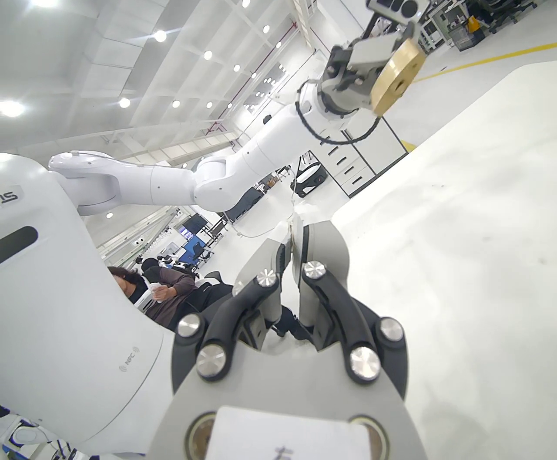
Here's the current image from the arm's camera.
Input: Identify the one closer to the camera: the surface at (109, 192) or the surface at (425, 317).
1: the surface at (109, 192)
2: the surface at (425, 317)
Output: 2
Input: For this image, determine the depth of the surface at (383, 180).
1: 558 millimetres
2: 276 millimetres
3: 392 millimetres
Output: 1
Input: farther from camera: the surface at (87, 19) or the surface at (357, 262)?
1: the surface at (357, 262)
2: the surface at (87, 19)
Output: 2
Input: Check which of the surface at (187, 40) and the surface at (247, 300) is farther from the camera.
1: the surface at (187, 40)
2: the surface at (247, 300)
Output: 1
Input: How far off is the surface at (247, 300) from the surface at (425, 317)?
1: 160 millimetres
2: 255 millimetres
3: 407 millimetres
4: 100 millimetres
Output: 2
